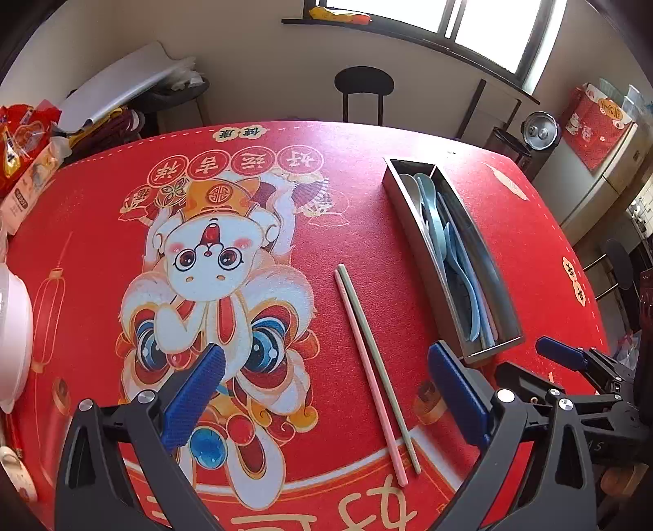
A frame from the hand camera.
Which one is less deep in the scene, the surface at 368,62 or the surface at 327,478? surface at 327,478
The surface at 182,320 or the surface at 163,370: which one is farther away from the camera? surface at 182,320
How far back from the lens is the surface at 505,358 in inches? Leave out the unit. 9.1
I want the one farther from the camera, the surface at 161,120 or the surface at 274,386. surface at 161,120
What is the direct line distance between the surface at 163,370 and the surface at 182,320 in inches? Leave out the unit. 2.2
Now find how far the surface at 327,478 is from the surface at 161,120. (Unit: inches) Leave out the unit. 44.5
